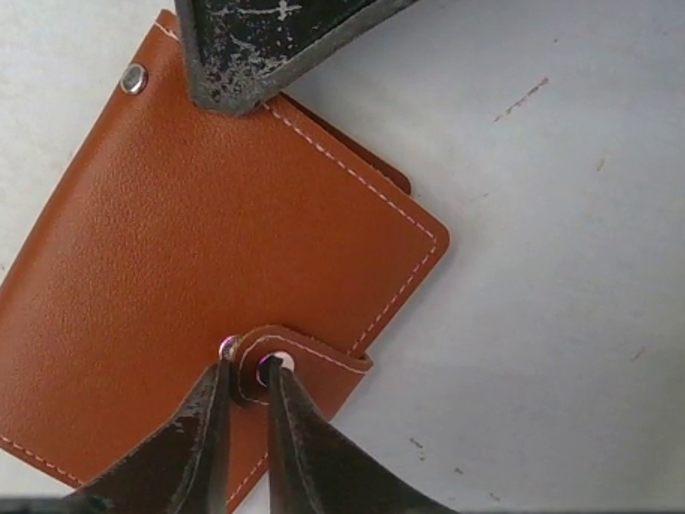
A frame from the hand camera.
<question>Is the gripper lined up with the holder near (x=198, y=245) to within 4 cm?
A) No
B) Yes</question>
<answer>B)</answer>
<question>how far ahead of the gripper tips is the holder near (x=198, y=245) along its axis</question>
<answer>2.1 cm</answer>
